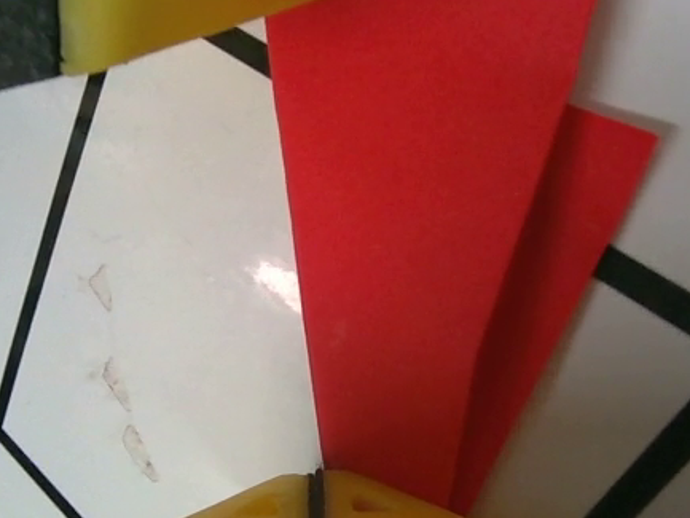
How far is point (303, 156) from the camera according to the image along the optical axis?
0.085 m

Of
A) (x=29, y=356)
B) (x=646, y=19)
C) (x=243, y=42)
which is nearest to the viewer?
(x=646, y=19)

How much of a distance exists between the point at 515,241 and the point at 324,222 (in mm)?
25

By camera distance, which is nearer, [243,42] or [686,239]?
[686,239]

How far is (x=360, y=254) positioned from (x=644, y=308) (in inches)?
1.32

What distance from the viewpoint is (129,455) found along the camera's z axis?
0.115 m

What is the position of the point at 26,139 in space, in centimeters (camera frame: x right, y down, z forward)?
(-6.1, -2.3, 11.6)

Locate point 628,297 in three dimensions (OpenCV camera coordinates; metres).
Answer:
(0.031, 0.004, 0.072)

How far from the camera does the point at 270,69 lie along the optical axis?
89mm

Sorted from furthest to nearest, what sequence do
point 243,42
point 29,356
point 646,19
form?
point 29,356, point 243,42, point 646,19

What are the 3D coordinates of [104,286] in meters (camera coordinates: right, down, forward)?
(-0.044, 0.005, 0.112)

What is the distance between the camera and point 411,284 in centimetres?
8.0

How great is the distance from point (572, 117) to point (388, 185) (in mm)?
22

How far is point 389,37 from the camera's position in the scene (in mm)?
77

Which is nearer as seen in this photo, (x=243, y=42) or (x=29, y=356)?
(x=243, y=42)

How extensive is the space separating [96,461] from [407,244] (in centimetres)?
8.1

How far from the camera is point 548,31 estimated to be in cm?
6.9

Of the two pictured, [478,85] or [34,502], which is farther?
[34,502]

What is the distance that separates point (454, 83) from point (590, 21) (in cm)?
1.5

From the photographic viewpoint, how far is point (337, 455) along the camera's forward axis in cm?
9.0

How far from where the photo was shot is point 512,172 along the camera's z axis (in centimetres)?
7.2

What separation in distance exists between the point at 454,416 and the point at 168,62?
0.222 feet

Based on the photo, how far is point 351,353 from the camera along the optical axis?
86 millimetres
